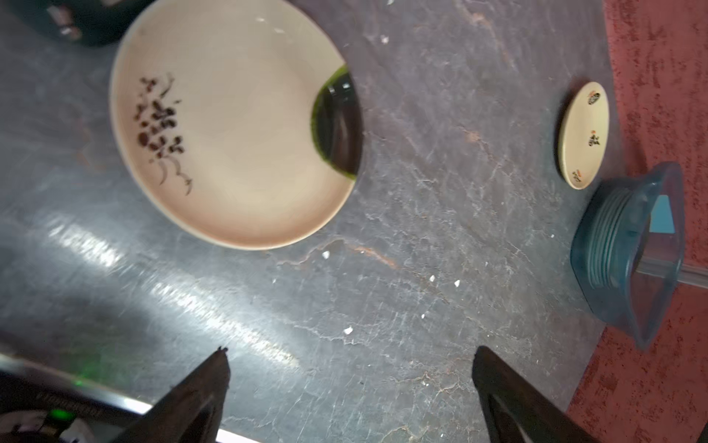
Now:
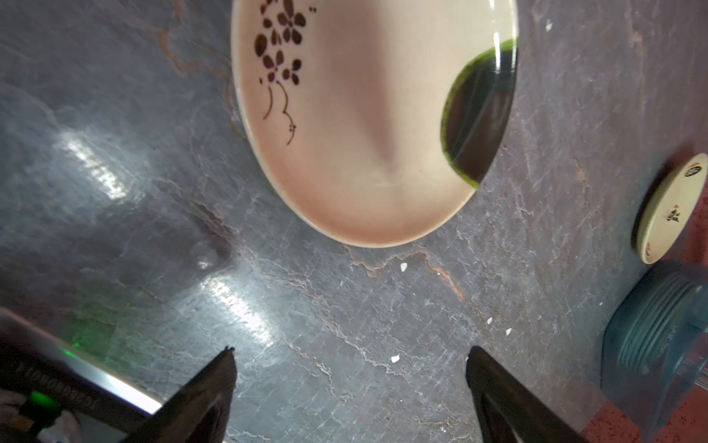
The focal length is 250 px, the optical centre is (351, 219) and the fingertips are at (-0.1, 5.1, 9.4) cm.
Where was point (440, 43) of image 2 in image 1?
[288, 87]
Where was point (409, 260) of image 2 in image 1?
[329, 248]
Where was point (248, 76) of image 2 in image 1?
[139, 161]
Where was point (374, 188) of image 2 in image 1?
[271, 203]
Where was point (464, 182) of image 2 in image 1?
[344, 176]
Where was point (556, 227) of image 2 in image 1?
[467, 184]
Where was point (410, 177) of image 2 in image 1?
[299, 187]
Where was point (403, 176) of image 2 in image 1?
[293, 187]
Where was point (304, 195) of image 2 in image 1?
[209, 225]
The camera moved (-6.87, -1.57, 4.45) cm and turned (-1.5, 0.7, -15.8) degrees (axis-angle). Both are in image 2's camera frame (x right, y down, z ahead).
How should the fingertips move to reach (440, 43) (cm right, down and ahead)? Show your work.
Match in image 1: (288, 87)
Lens distortion: small
Corrected for the turn = (288, 87) rotated by (1.5, -0.7, 15.8) degrees = (324, 65)
Parallax in x = 324 - 440 = -116 px
Pixels from centre = 324 - 351 = -27 px
Depth = (focal length · move right - pixels from centre · move ahead) / parallax = (250 · (-6.87) - (-27) · 4.45) / (-116) = (-1717.5 - (-120.15)) / (-116) = -1597.35 / (-116) = 13.8 cm
Right of the camera ≈ 4.9 cm
Down from the camera ≈ -9.1 cm
Offset = (right, down, depth) - fingertips = (4.9, -9.1, 13.8) - (-0.1, 5.1, 9.4) = (5.0, -14.2, 4.4) cm
Between the fingers? no
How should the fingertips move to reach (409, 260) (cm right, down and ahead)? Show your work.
Match in image 1: (329, 248)
Lens distortion: small
Corrected for the turn = (329, 248) rotated by (1.5, -0.7, 15.8) degrees = (320, 234)
Parallax in x = 320 - 409 = -89 px
Pixels from centre = 320 - 351 = -31 px
Depth = (focal length · move right - pixels from centre · move ahead) / parallax = (250 · (-6.87) - (-31) · 4.45) / (-89) = (-1717.5 - (-137.95)) / (-89) = -1579.55 / (-89) = 17.7 cm
Right of the camera ≈ 4.2 cm
Down from the camera ≈ 2.7 cm
Offset = (right, down, depth) - fingertips = (4.2, 2.7, 17.7) - (-0.1, 5.1, 9.4) = (4.3, -2.4, 8.3) cm
Between the fingers? no
